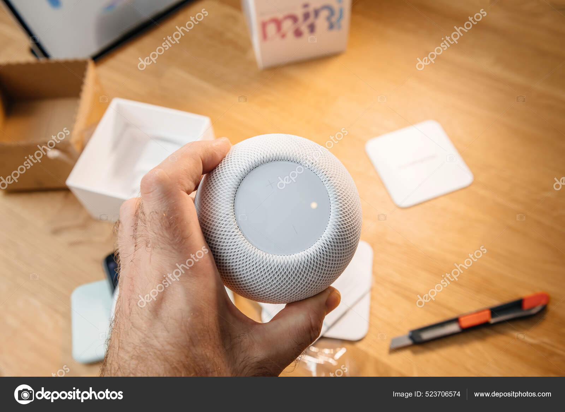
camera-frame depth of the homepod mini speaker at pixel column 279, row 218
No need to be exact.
29 cm.
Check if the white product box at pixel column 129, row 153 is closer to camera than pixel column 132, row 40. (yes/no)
Yes.
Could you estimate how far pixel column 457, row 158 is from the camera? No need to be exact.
47 cm.
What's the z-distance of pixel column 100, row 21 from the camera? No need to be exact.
50 cm.
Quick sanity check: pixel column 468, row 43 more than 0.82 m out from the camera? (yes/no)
No.
